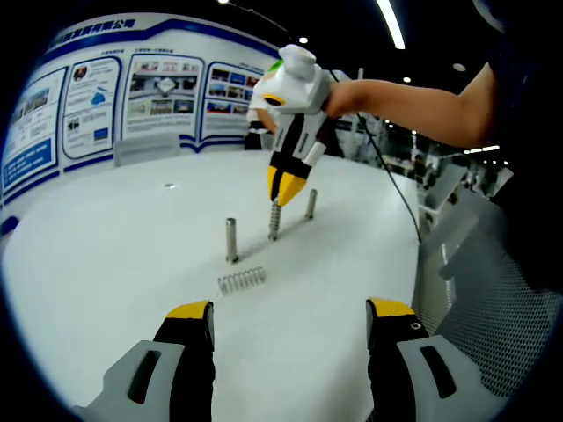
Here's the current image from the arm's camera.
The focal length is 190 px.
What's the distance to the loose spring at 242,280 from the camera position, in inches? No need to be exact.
8
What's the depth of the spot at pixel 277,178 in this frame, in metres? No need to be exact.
0.26
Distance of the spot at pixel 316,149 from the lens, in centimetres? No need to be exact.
21
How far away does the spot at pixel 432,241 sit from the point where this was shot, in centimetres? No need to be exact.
30
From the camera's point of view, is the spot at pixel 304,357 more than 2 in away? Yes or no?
Yes
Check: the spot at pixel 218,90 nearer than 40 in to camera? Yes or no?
No
